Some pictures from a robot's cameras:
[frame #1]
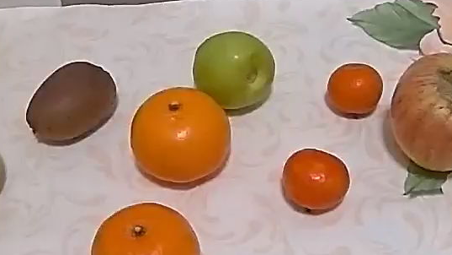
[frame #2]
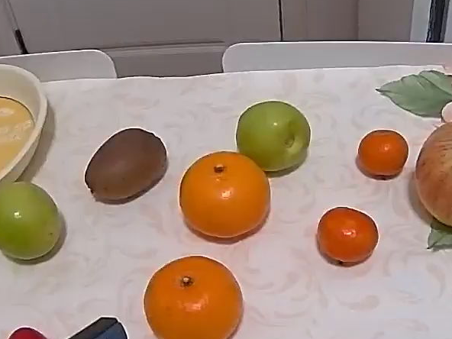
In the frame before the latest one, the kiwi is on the left.
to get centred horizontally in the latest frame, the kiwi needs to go right.
